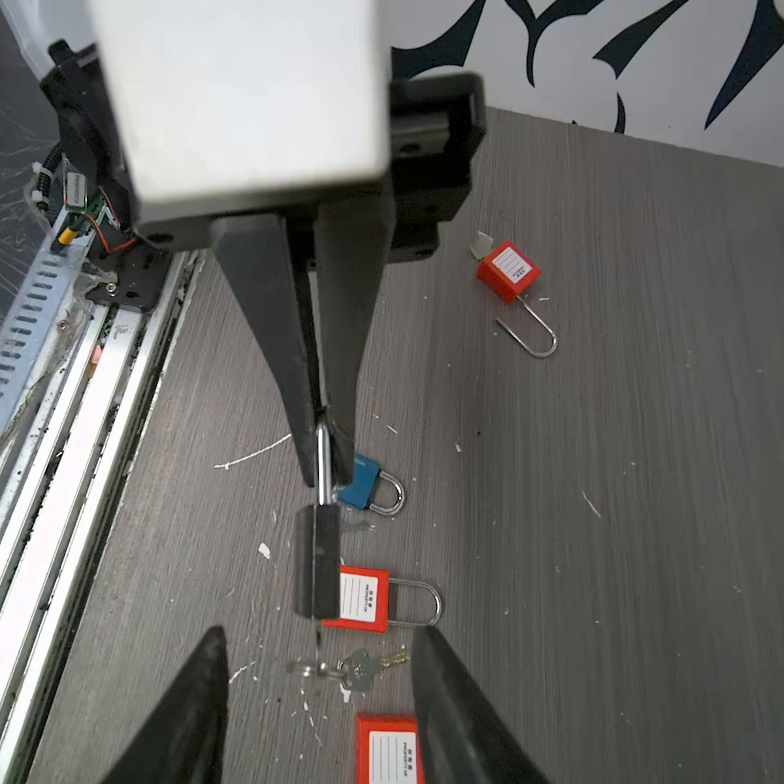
Vertical direction in the photo, the key at (363,665) to the blue padlock at (368,472): up.
As viewed by the camera, the blue padlock at (368,472) sits, relative to the gripper fingers, on the right.
